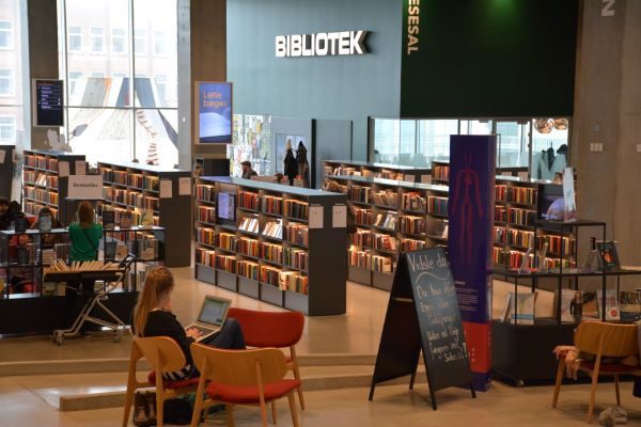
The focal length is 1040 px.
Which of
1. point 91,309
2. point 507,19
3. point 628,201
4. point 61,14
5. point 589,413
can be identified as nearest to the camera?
point 589,413

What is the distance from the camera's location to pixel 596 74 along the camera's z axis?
520 inches

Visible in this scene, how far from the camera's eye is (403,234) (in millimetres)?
14461

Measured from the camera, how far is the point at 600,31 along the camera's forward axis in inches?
517

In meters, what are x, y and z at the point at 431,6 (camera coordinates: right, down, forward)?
(2.07, -3.87, 19.47)

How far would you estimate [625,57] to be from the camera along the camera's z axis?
12922mm

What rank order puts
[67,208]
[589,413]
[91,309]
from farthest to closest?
[67,208], [91,309], [589,413]

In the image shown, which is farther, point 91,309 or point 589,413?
point 91,309

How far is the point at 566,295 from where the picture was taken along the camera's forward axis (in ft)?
30.7

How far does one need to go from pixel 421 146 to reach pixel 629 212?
8.61m

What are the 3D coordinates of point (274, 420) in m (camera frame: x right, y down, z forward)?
(-0.34, 1.51, 7.61)

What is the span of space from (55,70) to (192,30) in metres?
3.88

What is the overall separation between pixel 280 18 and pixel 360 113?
4.08 meters

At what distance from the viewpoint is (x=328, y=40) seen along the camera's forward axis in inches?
862

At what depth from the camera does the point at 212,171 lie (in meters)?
18.2

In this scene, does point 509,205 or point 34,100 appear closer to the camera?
point 509,205

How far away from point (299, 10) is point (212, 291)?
10880 mm

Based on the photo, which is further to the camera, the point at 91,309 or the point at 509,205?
the point at 509,205

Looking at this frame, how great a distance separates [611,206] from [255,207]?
4.54 metres

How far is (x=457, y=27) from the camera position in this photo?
65.1 ft

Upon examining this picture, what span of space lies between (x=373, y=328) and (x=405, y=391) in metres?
2.61

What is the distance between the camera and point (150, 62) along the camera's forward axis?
26516 mm

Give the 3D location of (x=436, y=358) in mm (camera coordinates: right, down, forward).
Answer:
(940, 1173, 8430)
